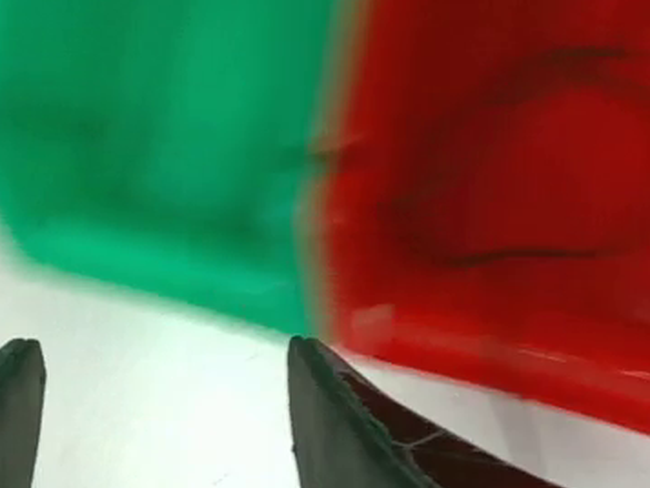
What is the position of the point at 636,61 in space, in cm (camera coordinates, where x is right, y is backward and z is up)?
(8.9, -25.5, 5.4)

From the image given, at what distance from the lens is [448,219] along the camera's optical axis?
0.851 feet

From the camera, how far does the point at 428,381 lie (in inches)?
10.81

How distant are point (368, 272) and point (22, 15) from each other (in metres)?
0.138

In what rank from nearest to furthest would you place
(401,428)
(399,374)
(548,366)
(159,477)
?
1. (401,428)
2. (548,366)
3. (399,374)
4. (159,477)

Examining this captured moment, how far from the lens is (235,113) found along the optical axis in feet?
0.960

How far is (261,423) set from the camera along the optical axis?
0.290 meters

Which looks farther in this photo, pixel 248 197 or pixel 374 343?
pixel 248 197

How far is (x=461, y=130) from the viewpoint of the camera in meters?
0.261

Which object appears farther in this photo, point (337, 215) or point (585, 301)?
point (585, 301)

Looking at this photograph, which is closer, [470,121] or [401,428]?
[401,428]

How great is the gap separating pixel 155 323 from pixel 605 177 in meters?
0.163

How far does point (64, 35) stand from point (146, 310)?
109 mm

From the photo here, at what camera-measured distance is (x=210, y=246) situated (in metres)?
0.251

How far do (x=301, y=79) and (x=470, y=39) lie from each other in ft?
0.199

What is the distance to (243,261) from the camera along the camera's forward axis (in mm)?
245

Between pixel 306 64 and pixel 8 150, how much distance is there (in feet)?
0.357

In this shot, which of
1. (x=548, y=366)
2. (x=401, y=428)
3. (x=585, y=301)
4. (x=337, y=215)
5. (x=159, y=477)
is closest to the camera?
(x=401, y=428)

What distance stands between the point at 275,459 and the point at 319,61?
0.144m

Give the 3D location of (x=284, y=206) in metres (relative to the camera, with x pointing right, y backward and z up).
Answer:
(-0.015, -0.285, 0.013)

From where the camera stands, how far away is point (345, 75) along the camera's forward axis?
7.96 inches

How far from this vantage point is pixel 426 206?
0.848 ft

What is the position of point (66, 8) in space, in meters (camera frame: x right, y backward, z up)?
(-0.092, -0.272, 0.085)
